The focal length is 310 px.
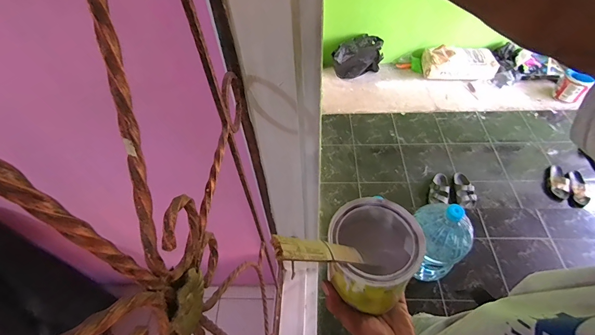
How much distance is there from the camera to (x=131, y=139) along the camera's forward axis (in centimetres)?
19.1

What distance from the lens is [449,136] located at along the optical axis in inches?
83.26

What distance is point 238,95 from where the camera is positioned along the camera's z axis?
1.493 feet

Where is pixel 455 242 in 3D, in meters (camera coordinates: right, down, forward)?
(0.665, 0.315, 1.320)

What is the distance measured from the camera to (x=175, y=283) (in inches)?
9.75

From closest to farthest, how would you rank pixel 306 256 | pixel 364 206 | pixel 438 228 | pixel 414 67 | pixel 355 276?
pixel 306 256, pixel 355 276, pixel 364 206, pixel 438 228, pixel 414 67

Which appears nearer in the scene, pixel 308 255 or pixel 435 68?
pixel 308 255

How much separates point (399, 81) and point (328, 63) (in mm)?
573

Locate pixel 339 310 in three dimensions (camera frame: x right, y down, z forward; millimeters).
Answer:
(54, 185, 403)

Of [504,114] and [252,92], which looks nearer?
[252,92]

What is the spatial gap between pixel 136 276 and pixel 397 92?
2.46m

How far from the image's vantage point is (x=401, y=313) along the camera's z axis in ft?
1.35

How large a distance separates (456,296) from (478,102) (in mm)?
1540

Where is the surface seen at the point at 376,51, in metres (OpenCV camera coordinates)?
(0.587, -0.860, 2.316)

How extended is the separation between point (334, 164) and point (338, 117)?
1.249 feet

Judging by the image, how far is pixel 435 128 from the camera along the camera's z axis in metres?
2.13

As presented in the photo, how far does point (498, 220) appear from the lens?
1.62 metres

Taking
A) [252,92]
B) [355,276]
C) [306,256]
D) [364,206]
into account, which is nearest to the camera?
[306,256]

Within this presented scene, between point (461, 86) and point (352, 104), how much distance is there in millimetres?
810

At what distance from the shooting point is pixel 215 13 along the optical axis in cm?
37.0

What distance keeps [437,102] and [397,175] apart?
2.600 ft

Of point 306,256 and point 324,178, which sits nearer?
point 306,256

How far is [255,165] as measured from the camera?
602mm
